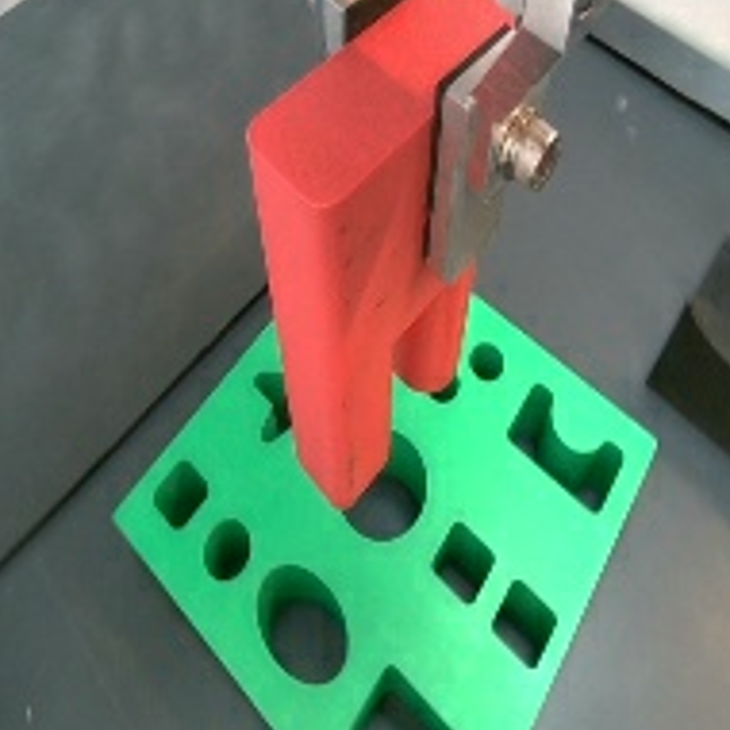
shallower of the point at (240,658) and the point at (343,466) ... point at (343,466)
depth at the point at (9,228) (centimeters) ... 36.0
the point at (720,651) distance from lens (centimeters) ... 35.6
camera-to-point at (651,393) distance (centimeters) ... 42.6
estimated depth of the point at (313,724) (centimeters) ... 30.2
